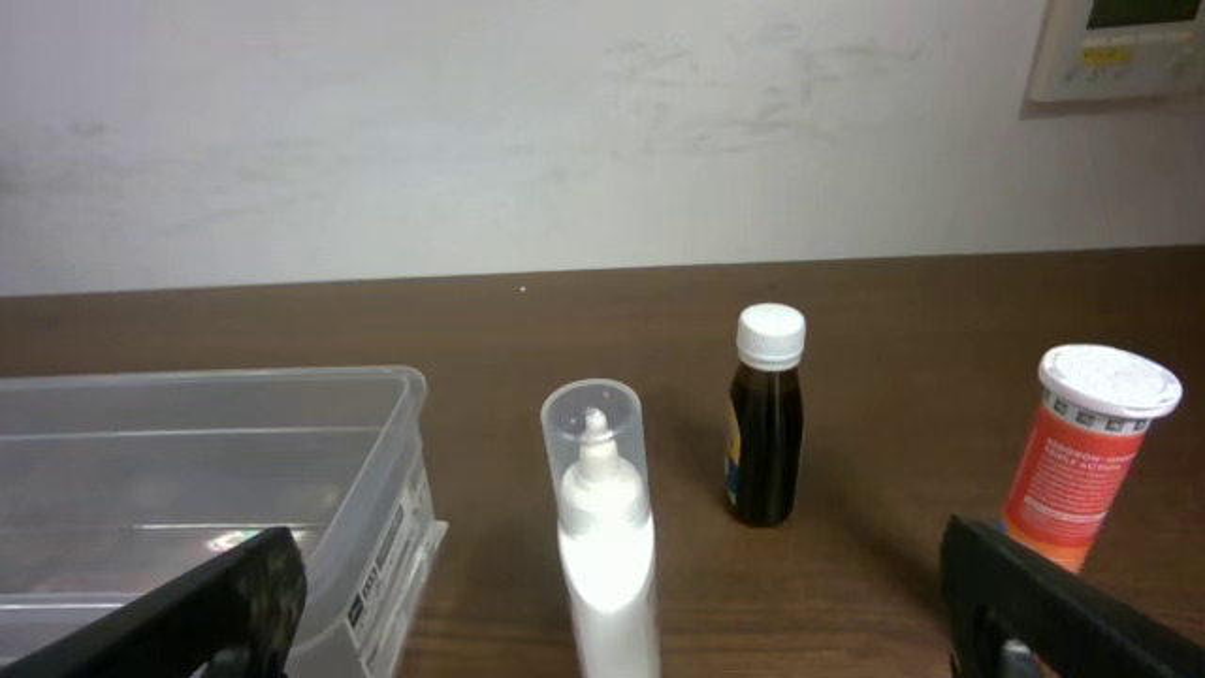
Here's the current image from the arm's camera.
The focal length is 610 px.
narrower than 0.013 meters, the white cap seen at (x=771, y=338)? no
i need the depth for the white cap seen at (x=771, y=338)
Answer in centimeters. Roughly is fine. approximately 27 centimeters
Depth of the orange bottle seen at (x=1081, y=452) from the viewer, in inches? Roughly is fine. approximately 8 inches
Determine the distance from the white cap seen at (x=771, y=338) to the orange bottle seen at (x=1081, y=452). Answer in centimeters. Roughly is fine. approximately 12 centimeters
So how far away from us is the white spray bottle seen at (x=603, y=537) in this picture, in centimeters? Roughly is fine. approximately 19 centimeters
